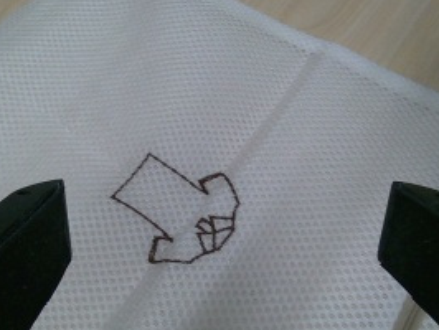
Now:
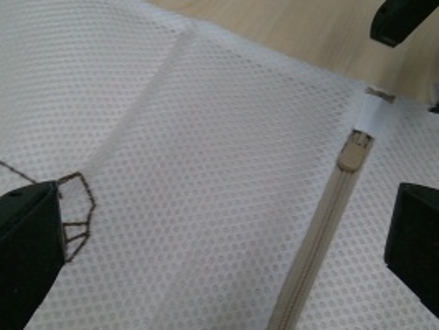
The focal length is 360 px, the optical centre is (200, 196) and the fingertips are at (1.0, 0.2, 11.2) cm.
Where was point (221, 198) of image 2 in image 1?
[351, 209]
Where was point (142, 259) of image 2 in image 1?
[282, 255]
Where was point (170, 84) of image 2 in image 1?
[303, 100]
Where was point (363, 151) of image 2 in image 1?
out of view
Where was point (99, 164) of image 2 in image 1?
[241, 167]
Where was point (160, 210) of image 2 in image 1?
[297, 213]
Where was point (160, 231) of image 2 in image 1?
[297, 232]
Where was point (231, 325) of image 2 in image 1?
out of view
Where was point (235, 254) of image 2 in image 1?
[363, 260]
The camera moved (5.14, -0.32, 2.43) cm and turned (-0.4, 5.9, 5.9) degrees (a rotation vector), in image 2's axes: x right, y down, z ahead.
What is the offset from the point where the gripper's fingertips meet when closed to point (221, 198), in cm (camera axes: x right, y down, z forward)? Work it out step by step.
In image 1: (351, 209)
Lens distortion: small
Corrected for the turn = (351, 209) rotated by (0.4, -5.9, -5.9) degrees = (309, 193)
Disparity in x = 309 - 221 = 88 px
Pixels from centre = 309 - 200 = 109 px
Depth = (focal length · move right - pixels from centre · move ahead) / disparity = (360 · 5.14 - 109 · 2.43) / 88 = (1850.4 - 264.87) / 88 = 1585.53 / 88 = 18.0 cm
Right of the camera = (x - centre x) · depth / focal length = (221 - 200) · 18.0 / 360 = 1.1 cm
Down from the camera = (y - centre y) · depth / focal length = (198 - 196) · 18.0 / 360 = 0.1 cm
Offset = (right, down, depth) - fingertips = (1.1, 0.1, 18.0) - (1.0, 0.2, 11.2) = (0.1, -0.1, 6.8) cm
Between the fingers? no
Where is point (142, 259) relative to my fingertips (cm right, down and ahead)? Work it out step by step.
In image 1: (282, 255)
Lens distortion: small
Corrected for the turn = (282, 255) rotated by (0.4, -5.9, -5.9) degrees = (249, 245)
Disparity in x = 249 - 142 = 107 px
Pixels from centre = 249 - 200 = 49 px
Depth = (focal length · move right - pixels from centre · move ahead) / disparity = (360 · 5.14 - 49 · 2.43) / 107 = (1850.4 - 119.07) / 107 = 1731.33 / 107 = 16.2 cm
Right of the camera = (x - centre x) · depth / focal length = (142 - 200) · 16.2 / 360 = -2.6 cm
Down from the camera = (y - centre y) · depth / focal length = (259 - 196) · 16.2 / 360 = 2.8 cm
Offset = (right, down, depth) - fingertips = (-2.6, 2.8, 16.2) - (1.0, 0.2, 11.2) = (-3.6, 2.6, 5.0) cm
Between the fingers? no
